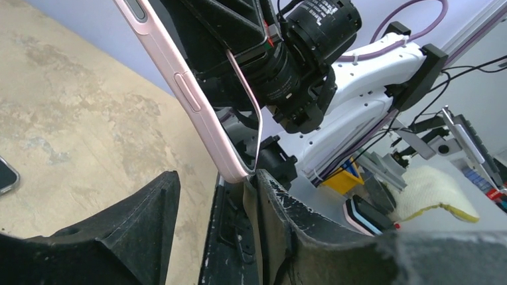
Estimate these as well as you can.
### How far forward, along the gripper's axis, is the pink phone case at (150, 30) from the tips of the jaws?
The pink phone case at (150, 30): 17 millimetres.

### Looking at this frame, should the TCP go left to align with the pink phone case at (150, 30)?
Yep.

